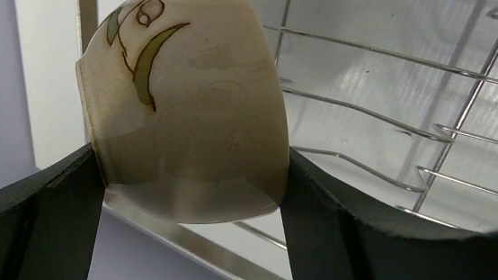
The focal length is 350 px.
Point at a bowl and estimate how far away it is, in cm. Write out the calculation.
Pixel: (192, 117)
Opposite edges: (86, 127), (279, 81)
Size in pixels = √((279 − 86)² + (127 − 81)²) = 198 px
Physical size ≈ 6.8 cm
Distance = focal length × physical size / size in pixels = 350 × 6.8 / 198 = 12.0 cm
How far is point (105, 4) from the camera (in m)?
0.32
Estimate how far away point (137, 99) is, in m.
0.11
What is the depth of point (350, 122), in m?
0.25
